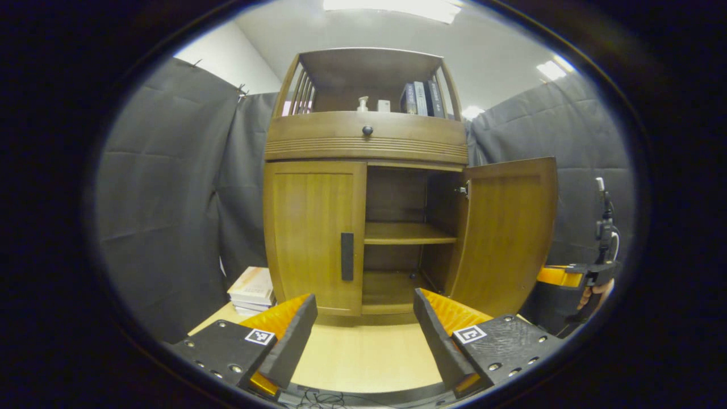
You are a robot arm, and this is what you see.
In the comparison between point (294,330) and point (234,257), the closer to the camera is point (294,330).
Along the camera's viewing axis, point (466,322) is 7.1 cm out.
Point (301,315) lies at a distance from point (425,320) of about 8.1 cm.
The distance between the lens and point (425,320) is 9.3 cm.
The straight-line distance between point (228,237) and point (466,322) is 90.9 cm.
